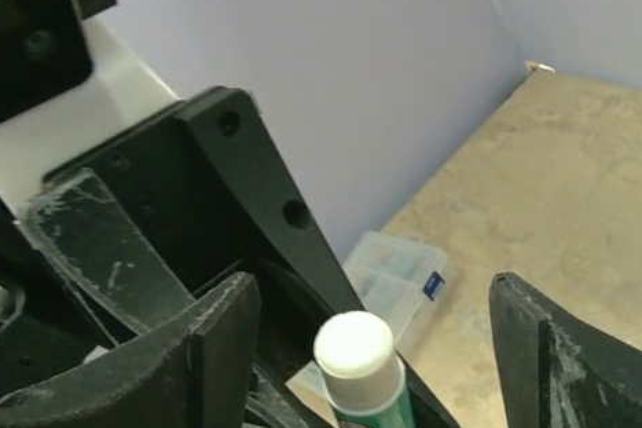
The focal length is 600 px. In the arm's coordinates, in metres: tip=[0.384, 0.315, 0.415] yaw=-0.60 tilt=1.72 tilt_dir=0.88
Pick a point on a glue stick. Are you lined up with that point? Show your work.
Glue stick: pixel (363, 370)
Going straight down, the gripper lands at: (373, 327)
Offset right in the picture ≈ -0.001 m
Offset up in the picture ≈ -0.015 m
Picture right, in the arm's axes = (cos(yaw), sin(yaw)) = (cos(-0.60), sin(-0.60)) = (0.825, -0.565)
Picture up, in the arm's axes = (-sin(yaw), cos(yaw)) = (0.565, 0.825)
Move = offset right · picture right + offset up · picture up = -0.001 · (0.825, -0.565) + (-0.015) · (0.565, 0.825) = (-0.009, -0.012) m
Target = tip + move = (0.384, 0.315) + (-0.009, -0.012) = (0.375, 0.303) m
Length of the move = √((-0.009)² + (-0.012)²) = 0.015 m
Lined up (within 0.02 m)? 0.015 < 0.02, so yes
